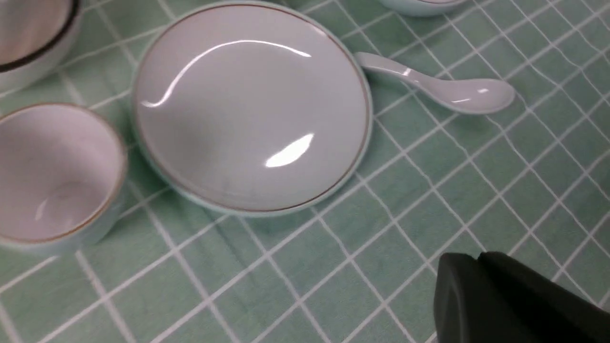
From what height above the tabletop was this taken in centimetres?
30 centimetres

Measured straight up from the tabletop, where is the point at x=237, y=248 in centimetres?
0 centimetres

